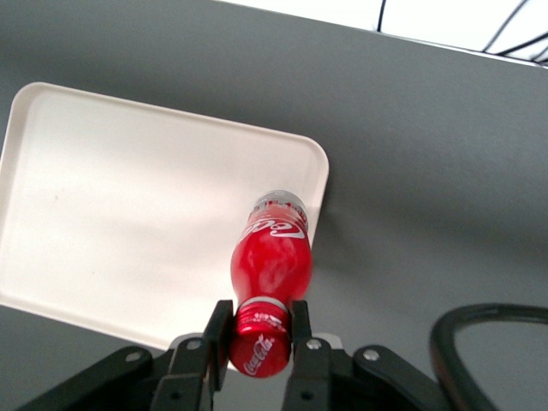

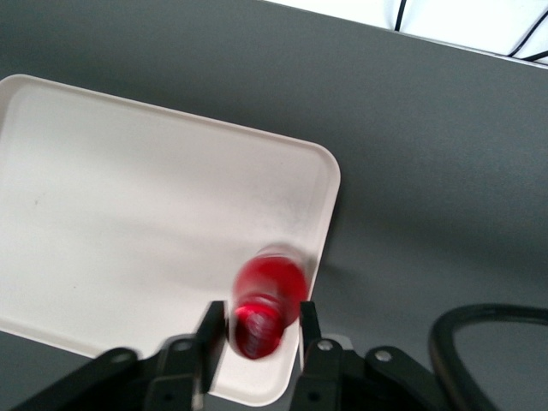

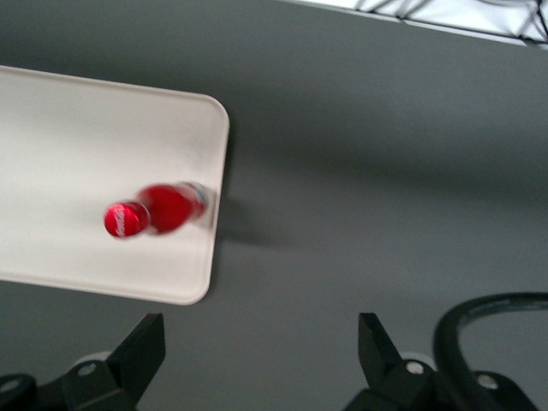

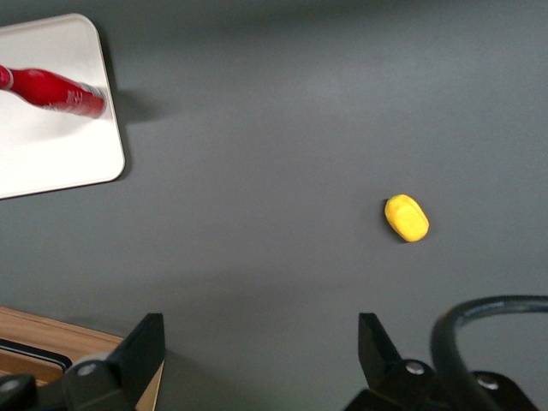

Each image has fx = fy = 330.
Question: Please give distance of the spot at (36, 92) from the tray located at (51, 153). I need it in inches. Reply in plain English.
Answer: About 6.9 inches, straight-line.

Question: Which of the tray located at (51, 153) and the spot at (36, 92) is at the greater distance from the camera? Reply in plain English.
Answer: The tray located at (51, 153) is more distant.

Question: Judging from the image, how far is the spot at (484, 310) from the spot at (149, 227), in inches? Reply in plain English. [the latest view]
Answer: 21.1 inches or so.

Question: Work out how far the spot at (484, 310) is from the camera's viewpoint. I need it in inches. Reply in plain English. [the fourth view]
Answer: Somewhere near 5.6 inches.

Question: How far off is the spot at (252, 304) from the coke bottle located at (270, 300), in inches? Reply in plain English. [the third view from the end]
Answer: approx 0.3 inches

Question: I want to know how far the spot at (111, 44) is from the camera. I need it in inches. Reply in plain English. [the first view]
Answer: The depth is 15.7 inches.

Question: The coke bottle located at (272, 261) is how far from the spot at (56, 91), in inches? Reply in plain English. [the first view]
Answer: roughly 15.3 inches

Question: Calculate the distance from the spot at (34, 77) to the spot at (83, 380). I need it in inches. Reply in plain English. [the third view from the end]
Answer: It's about 15.5 inches.

